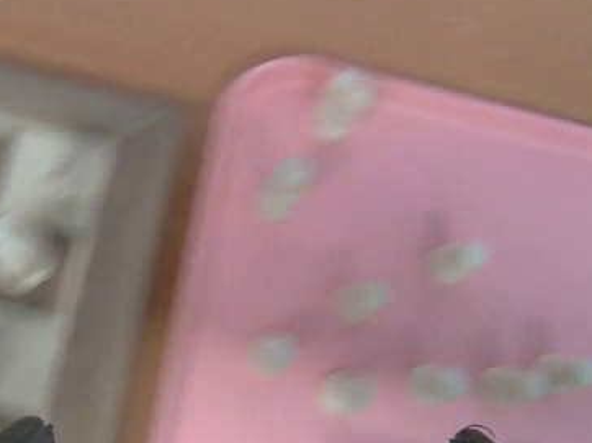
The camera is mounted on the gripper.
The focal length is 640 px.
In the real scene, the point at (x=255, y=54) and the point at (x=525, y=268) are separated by 5.7 inches, point to point.
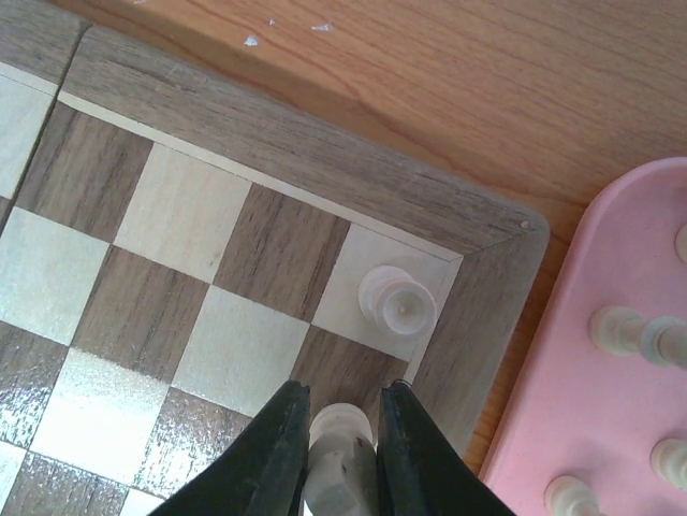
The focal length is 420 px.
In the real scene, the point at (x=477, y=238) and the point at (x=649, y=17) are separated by 4.3 inches, point to point.
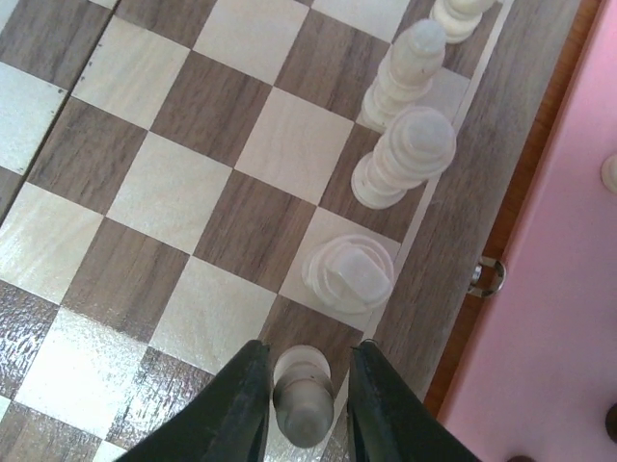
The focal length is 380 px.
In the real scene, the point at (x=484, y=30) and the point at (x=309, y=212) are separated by 3.5 inches, point to point.
